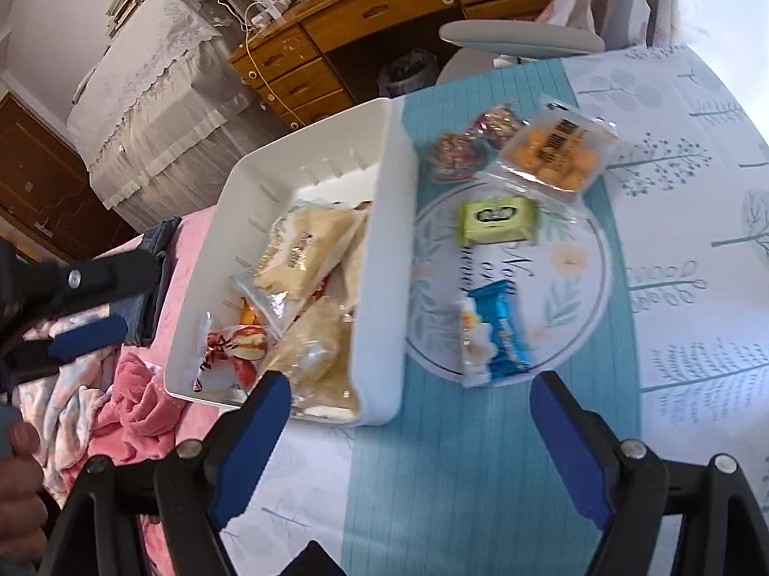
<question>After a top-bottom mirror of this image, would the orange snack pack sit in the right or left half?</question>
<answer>Right.</answer>
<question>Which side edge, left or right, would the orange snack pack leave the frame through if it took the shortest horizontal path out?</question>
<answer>Right.</answer>
